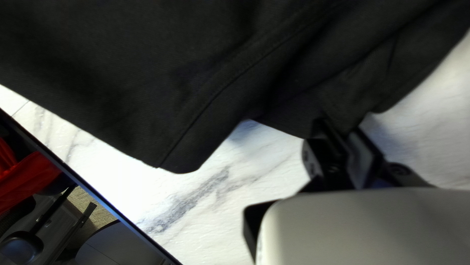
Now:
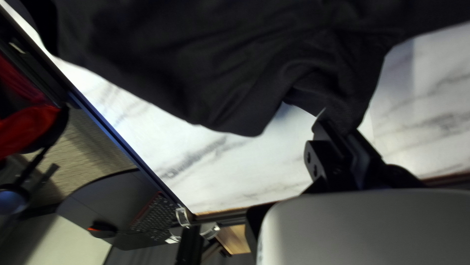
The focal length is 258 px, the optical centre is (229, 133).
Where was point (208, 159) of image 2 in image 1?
[207, 203]
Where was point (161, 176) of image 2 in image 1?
[147, 230]
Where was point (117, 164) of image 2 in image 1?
hidden
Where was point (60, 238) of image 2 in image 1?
out of view
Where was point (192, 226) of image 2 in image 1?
out of view
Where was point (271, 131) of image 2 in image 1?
hidden
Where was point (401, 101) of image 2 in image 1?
out of view
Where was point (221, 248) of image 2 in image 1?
out of view
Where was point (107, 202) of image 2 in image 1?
[124, 250]
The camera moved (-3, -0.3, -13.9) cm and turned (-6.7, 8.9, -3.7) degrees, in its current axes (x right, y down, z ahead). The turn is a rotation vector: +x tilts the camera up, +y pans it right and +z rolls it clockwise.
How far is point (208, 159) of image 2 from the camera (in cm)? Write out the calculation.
In image 1: (207, 203)
Lens distortion: small
Without the rotation = (207, 203) rotated by (6.7, -8.9, 3.7) degrees = (163, 170)
Shift in x = 163 - 208 = -45 px
Pixels from centre = 163 - 229 = -66 px
Depth = (focal length * move right - pixels from centre * move ahead) / shift = (258 * (-3) - (-66) * (-13.9)) / (-45) = (-774 - 917.4) / (-45) = -1691.4 / (-45) = 37.6 cm
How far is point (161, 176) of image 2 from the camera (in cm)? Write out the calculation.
In image 1: (147, 230)
Lens distortion: small
Without the rotation = (147, 230) rotated by (6.7, -8.9, 3.7) degrees = (99, 195)
Shift in x = 99 - 161 = -62 px
Pixels from centre = 99 - 229 = -130 px
Depth = (focal length * move right - pixels from centre * move ahead) / shift = (258 * (-3) - (-130) * (-13.9)) / (-62) = (-774 - 1807) / (-62) = -2581 / (-62) = 41.6 cm
